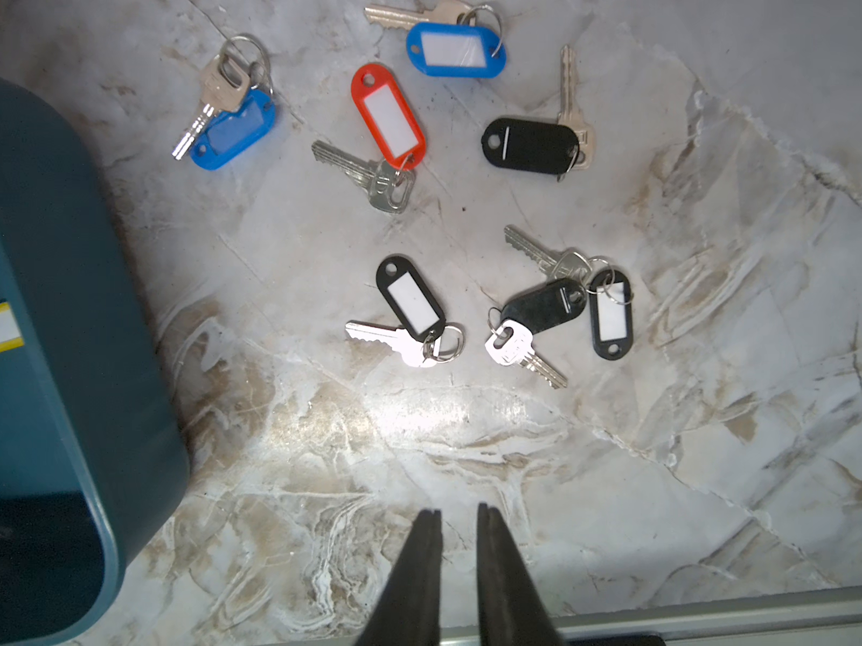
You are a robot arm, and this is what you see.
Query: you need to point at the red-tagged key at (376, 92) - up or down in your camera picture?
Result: Up
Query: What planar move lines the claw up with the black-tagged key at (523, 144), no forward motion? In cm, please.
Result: 2.9 centimeters right; 8.1 centimeters up
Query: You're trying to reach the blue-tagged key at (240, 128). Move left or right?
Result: Left
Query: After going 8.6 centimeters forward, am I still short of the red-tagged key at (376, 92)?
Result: Yep
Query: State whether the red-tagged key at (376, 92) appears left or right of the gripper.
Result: Left
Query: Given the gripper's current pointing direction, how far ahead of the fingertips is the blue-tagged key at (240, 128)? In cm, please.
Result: 13.2 centimeters
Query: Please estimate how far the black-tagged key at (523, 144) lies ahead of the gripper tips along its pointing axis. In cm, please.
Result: 13.6 centimeters
